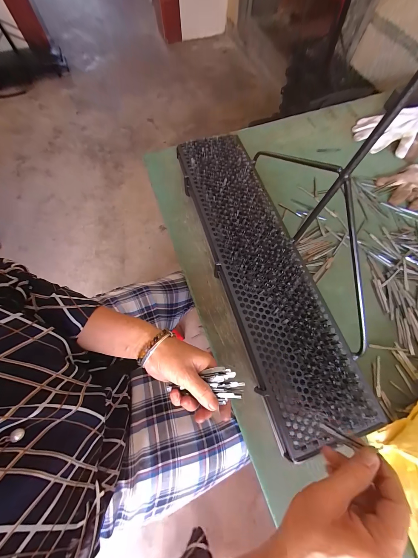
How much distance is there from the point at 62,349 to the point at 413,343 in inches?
22.68

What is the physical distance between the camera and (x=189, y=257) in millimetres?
471

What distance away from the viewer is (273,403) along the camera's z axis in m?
0.310

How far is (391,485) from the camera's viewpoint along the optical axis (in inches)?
7.61

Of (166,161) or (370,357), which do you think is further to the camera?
(166,161)

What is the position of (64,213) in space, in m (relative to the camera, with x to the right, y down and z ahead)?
(-0.889, -0.401, 1.353)

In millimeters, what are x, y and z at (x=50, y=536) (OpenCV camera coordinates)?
(-138, 225, 192)

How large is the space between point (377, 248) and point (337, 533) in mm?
490

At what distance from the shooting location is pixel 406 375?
391 mm

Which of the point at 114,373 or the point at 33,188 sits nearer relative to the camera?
the point at 114,373

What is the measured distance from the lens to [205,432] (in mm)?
392

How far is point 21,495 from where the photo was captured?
0.592 ft

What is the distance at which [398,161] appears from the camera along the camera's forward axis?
58.3 centimetres

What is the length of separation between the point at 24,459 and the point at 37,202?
1526 mm

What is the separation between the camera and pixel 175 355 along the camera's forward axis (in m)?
0.274

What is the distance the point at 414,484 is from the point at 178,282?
551mm

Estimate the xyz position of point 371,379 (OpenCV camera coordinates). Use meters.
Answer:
(0.283, 0.175, 0.384)

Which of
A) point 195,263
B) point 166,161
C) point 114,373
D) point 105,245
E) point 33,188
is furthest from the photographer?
point 33,188

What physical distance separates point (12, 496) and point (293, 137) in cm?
80.4

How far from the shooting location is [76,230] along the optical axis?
1.281 m

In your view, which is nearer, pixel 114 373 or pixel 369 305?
pixel 114 373

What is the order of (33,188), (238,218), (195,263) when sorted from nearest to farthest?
(238,218) → (195,263) → (33,188)

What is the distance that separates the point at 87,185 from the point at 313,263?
61.77 inches
